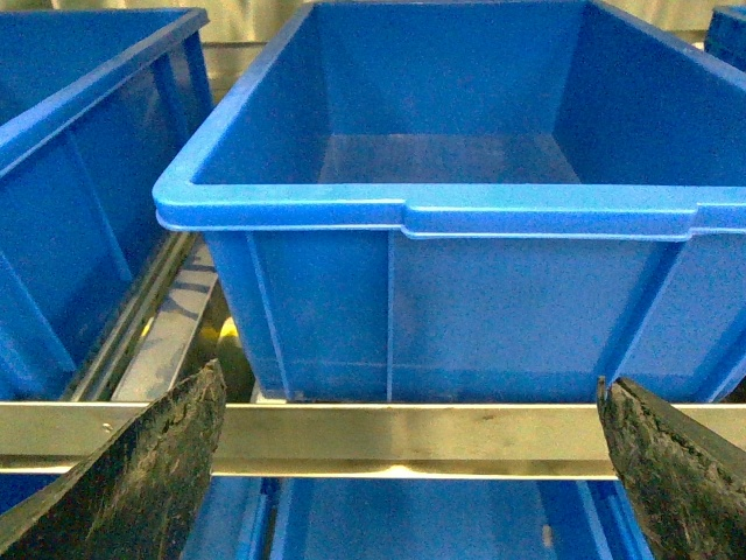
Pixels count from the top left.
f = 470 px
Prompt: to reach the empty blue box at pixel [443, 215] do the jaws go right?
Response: Yes.

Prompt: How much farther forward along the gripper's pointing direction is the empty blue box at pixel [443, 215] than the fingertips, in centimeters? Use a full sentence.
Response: Ignoring sideways offset, the empty blue box at pixel [443, 215] is ahead of the fingertips along the gripper's axis by 10.1 cm.

